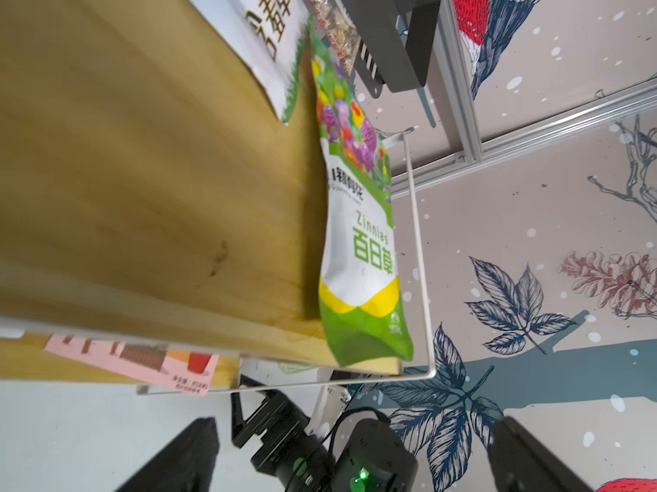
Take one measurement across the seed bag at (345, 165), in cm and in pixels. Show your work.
True size ≈ 18.5 cm
Edges: (331, 52), (370, 359)
Apparent size = √((370 − 331)² + (359 − 52)²) = 309 px
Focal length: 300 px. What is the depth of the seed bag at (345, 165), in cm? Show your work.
Distance from the camera = focal length × true size / apparent size = 300 × 18.5 / 309 = 18.0 cm
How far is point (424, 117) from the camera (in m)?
0.644
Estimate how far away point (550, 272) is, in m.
0.597
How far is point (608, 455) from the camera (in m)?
0.505
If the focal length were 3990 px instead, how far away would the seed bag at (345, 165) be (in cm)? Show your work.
Distance from the camera = focal length × true size / apparent size = 3990 × 18.5 / 309 = 238.9 cm
